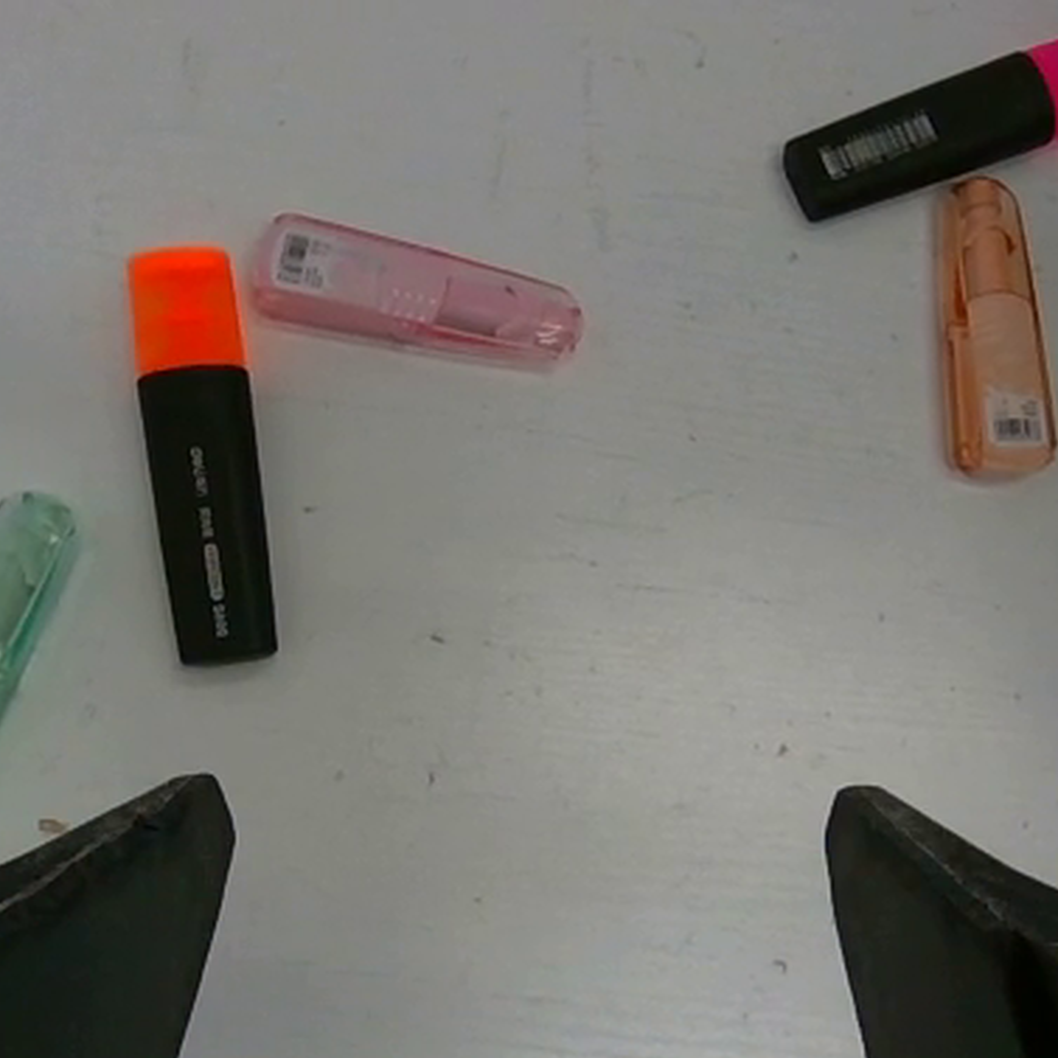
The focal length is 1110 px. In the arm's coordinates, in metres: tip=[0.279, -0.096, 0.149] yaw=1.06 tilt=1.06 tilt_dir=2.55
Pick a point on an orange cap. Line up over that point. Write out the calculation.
Orange cap: pixel (189, 312)
Going straight down, the gripper lands at: (475, 837)
Offset right in the image: about -0.074 m
Offset up in the image: about 0.128 m
Image right, in the arm's axes = (cos(yaw), sin(yaw)) = (cos(1.06), sin(1.06)) = (0.489, 0.872)
Image up, in the arm's axes = (-sin(yaw), cos(yaw)) = (-0.872, 0.489)
Move = offset right * image right + offset up * image up = -0.074 * (0.489, 0.872) + 0.128 * (-0.872, 0.489) = (-0.148, -0.002) m
Target = tip + move = (0.279, -0.096) + (-0.148, -0.002) = (0.131, -0.098) m
Length of the move = sqrt((-0.148)^2 + (-0.002)^2) = 0.148 m
Lined up to begin with (within 0.02 m)? 0.148 >= 0.02, so no
